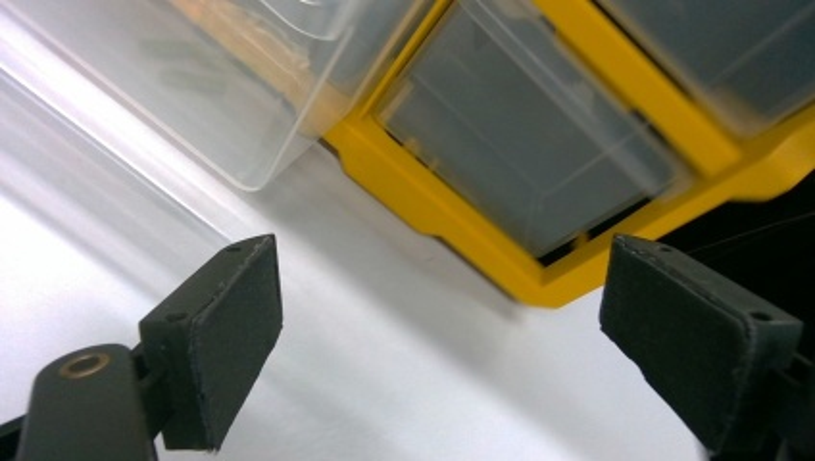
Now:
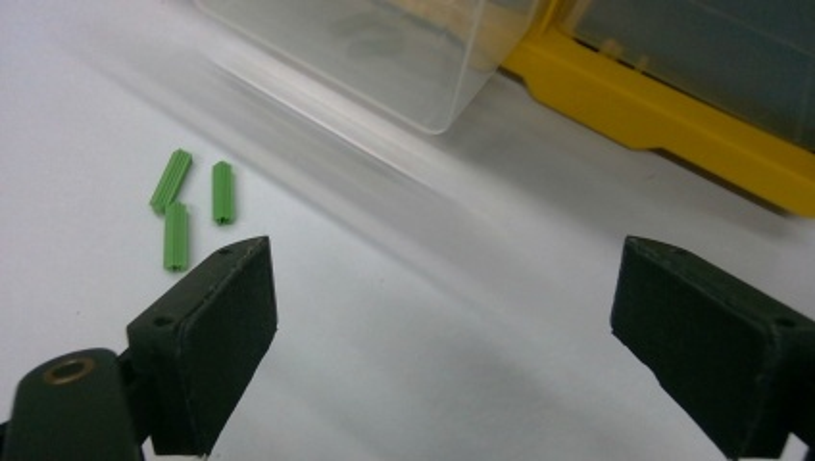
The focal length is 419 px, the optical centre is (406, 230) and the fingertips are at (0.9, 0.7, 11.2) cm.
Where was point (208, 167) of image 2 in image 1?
out of view
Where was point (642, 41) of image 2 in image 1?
[436, 146]
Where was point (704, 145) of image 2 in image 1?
[470, 240]
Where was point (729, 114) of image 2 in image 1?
[487, 218]
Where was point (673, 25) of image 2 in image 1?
[458, 142]
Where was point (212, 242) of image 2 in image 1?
out of view
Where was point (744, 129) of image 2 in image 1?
[495, 233]
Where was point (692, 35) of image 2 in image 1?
[469, 153]
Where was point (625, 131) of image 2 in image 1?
[416, 217]
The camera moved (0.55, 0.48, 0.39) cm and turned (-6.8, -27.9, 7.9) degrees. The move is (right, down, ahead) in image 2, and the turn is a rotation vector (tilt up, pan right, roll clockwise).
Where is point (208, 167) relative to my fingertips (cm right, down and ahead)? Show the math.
In image 1: out of view, so can't triangulate
Depth by eye ≈ 15.5 cm
Right of the camera = (x − centre x) × depth / focal length = (208 − 406) × 15.5 / 419 = -7.3 cm
Down from the camera = (y − centre y) × depth / focal length = (167 − 230) × 15.5 / 419 = -2.3 cm
From the fingertips = (right, down, depth) − fingertips = (-7.3, -2.3, 15.5) − (0.9, 0.7, 11.2) = (-8.2, -3.0, 4.3) cm
Would the fingertips close on that exact spot? no
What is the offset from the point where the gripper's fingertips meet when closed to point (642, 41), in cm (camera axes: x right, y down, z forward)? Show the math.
In image 1: (436, 146)
Lens distortion: small, but the shift is too small to rely on once the turn is undone
Depth by eye ≈ 16.1 cm
Right of the camera = (x − centre x) × depth / focal length = (642 − 406) × 16.1 / 419 = 9.1 cm
Down from the camera = (y − centre y) × depth / focal length = (41 − 230) × 16.1 / 419 = -7.3 cm
From the fingertips = (right, down, depth) − fingertips = (9.1, -7.3, 16.1) − (0.9, 0.7, 11.2) = (8.2, -8.0, 4.9) cm
Would the fingertips close on that exact spot? no
